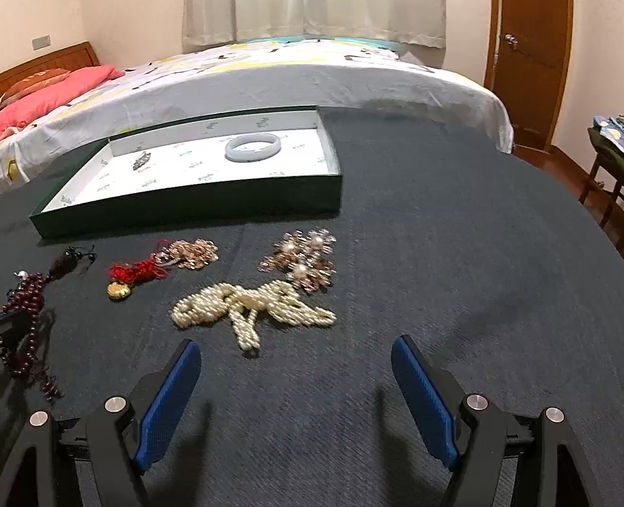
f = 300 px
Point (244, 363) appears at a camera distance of 15.0cm.
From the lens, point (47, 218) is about 21.6cm away.
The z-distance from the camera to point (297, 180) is 22.4cm.
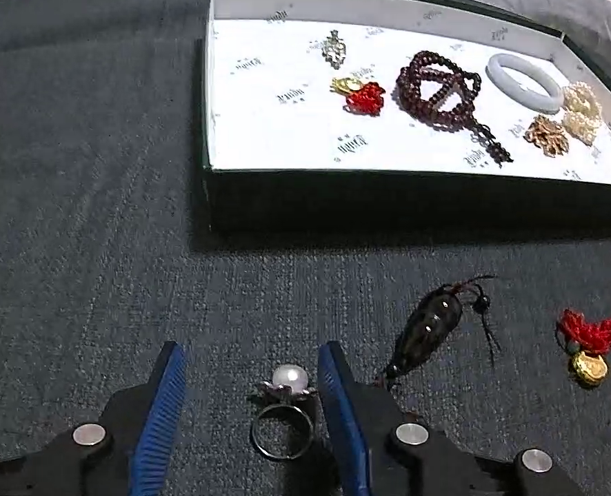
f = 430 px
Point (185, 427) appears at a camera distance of 12.2cm.
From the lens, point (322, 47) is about 26.6cm away.
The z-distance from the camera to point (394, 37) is 29.8cm.
